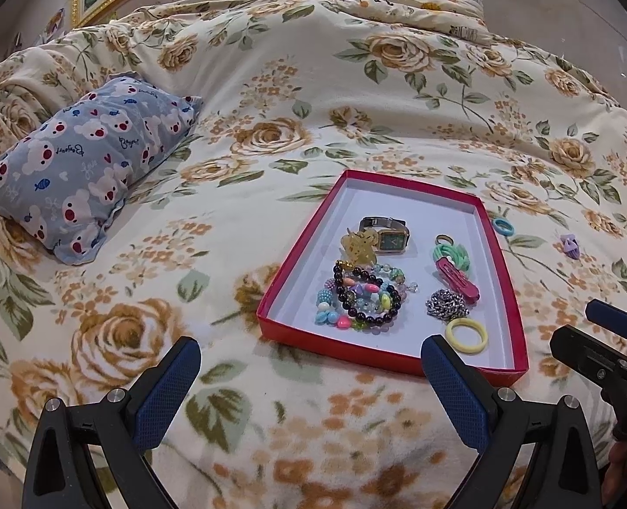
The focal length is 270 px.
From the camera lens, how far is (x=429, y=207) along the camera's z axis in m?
0.384

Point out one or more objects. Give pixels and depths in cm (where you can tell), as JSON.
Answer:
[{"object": "purple hair tie", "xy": [569, 246]}, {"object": "red-rimmed tray", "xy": [293, 263], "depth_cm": 27.0}, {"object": "grey bear-print pillow", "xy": [84, 166]}, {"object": "blue ring", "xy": [502, 226]}, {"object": "watch", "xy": [387, 234], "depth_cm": 29.2}, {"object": "yellow ring", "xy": [467, 336]}]

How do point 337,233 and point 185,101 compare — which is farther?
point 185,101

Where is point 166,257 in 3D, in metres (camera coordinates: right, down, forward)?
(-0.207, 0.004, 0.341)

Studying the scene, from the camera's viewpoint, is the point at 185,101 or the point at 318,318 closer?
the point at 318,318

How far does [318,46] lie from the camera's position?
0.540 m

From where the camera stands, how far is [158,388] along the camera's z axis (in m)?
0.070

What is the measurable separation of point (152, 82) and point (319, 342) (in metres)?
0.896

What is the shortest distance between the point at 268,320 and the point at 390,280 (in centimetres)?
13.2

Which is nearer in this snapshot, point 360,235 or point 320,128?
point 360,235

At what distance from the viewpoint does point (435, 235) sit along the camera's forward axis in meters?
0.329

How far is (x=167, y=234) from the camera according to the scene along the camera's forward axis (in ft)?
1.259

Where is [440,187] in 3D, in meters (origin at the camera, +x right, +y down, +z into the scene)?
(0.199, -0.105, 0.384)

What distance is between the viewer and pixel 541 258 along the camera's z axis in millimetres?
285

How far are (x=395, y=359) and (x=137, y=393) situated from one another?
0.161 m

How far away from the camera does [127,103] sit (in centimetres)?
44.2

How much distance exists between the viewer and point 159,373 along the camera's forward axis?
3.01 inches

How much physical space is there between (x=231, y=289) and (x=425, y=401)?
0.222 m
